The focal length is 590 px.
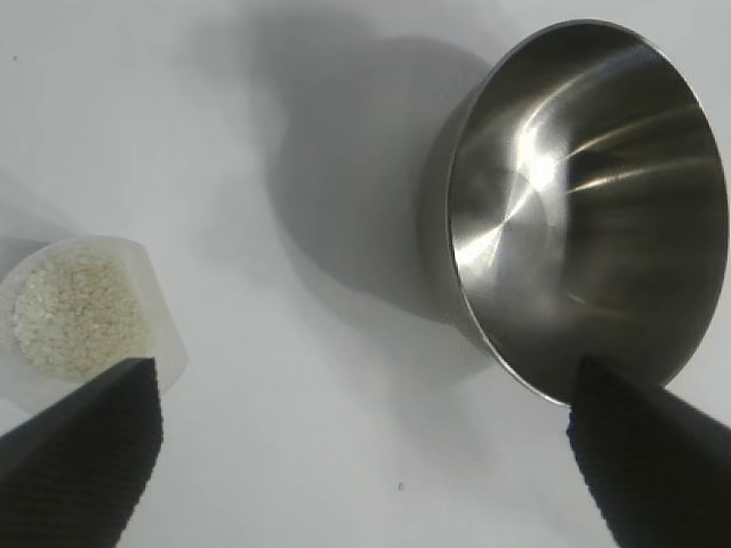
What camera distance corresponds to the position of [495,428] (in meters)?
0.390

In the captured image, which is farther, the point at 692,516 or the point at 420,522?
the point at 420,522

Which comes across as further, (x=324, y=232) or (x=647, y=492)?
(x=324, y=232)

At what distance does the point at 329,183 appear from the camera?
0.338 m

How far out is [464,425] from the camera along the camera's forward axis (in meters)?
0.379

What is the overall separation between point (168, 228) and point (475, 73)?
0.701ft

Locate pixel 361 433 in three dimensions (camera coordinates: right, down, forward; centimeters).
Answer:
(-0.7, 10.3, 34.8)

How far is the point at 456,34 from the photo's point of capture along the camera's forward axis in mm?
375

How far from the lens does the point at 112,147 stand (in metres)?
0.296

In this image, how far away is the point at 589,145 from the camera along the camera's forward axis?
1.141 ft

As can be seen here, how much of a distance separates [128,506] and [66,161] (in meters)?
0.226

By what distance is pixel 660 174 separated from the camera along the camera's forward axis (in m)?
0.333

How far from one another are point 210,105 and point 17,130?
90 millimetres

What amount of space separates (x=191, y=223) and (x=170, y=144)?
0.041 m

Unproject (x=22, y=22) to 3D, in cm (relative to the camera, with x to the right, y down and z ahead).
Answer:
(-16.6, -11.2, 28.1)

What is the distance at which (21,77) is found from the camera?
28.1cm

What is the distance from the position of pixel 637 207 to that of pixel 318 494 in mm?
249

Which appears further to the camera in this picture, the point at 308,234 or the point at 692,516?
the point at 308,234

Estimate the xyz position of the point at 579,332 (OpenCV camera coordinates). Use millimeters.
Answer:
(120, 43, 344)

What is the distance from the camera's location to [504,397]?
1.293 feet

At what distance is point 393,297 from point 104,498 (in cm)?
26.2
